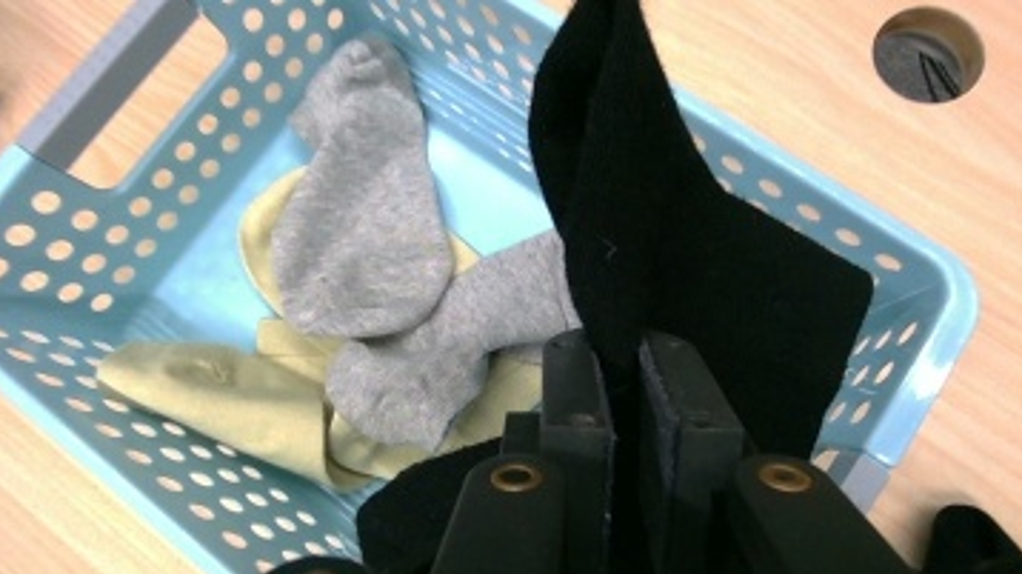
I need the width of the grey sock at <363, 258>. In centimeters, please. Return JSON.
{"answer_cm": 6.2}
